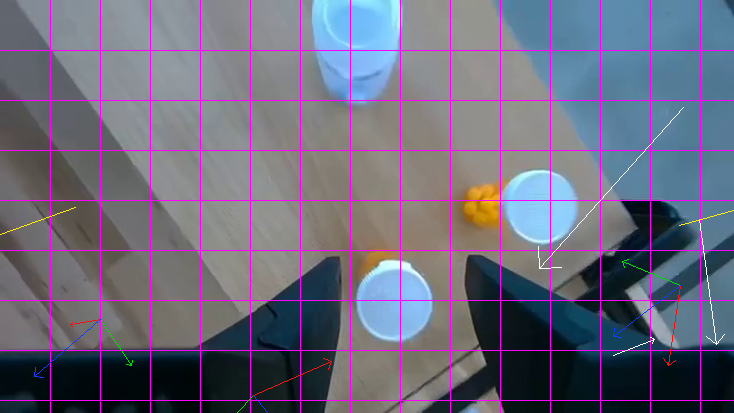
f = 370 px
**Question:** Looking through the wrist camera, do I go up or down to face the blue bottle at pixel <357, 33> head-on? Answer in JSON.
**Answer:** {"value": "up"}

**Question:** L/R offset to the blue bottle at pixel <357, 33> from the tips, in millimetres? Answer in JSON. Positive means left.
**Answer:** {"left_mm": 17}

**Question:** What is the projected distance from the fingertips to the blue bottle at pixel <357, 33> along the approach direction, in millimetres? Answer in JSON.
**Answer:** {"value_mm": 44}

